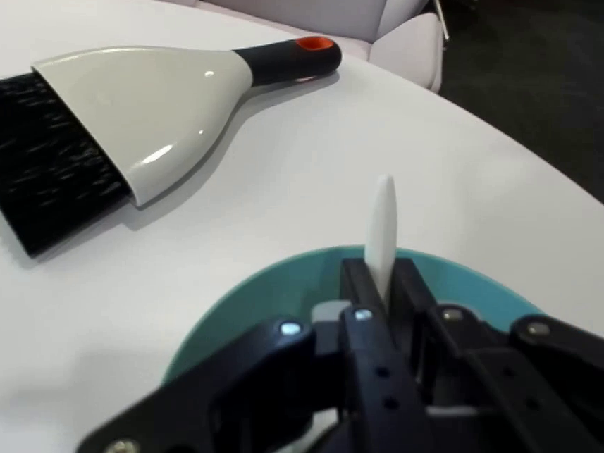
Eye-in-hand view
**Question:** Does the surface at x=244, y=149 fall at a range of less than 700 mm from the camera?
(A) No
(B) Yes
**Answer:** (B) Yes

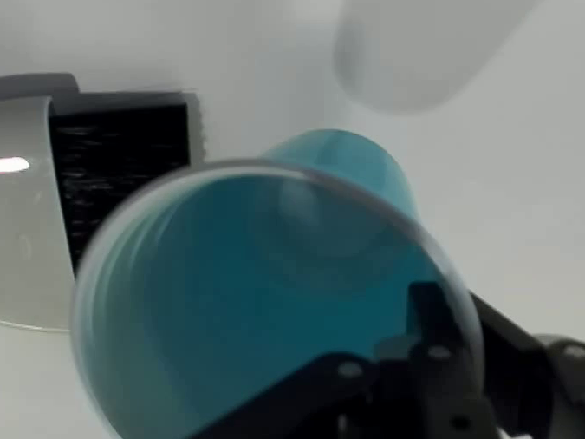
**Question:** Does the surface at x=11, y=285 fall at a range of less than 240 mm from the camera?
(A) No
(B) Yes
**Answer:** (A) No

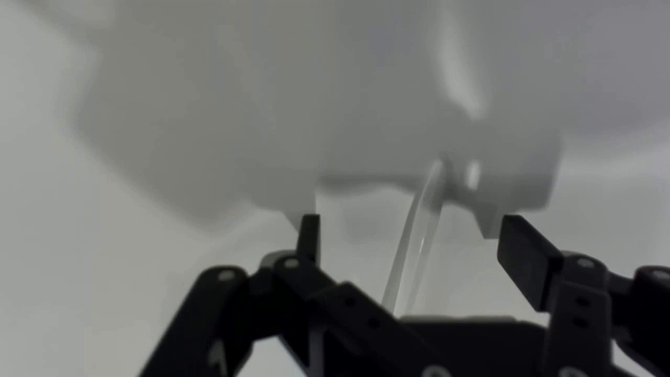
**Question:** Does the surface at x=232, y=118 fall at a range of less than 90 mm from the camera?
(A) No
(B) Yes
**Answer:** (A) No

